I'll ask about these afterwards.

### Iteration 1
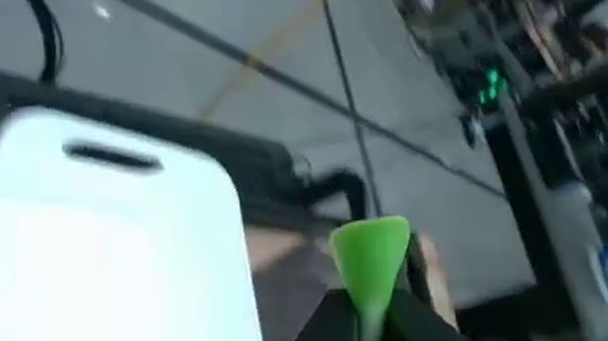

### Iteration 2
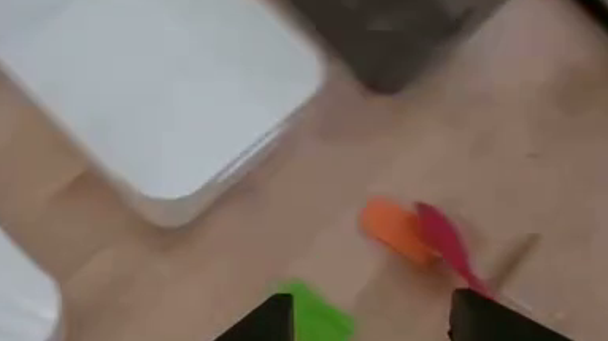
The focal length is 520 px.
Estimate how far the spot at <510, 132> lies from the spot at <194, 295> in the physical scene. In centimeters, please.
29.3
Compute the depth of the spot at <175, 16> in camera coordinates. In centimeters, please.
32.3
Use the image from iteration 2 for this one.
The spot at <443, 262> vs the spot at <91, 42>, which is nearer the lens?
spot at <91, 42>
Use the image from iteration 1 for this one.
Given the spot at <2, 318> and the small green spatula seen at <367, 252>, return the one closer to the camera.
small green spatula seen at <367, 252>
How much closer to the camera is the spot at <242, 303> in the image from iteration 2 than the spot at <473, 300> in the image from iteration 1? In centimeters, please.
56.5
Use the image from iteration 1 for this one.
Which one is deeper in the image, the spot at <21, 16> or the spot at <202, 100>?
spot at <202, 100>
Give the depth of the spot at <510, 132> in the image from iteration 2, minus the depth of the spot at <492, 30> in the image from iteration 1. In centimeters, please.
-358.0
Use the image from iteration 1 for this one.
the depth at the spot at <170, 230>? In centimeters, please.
33.7
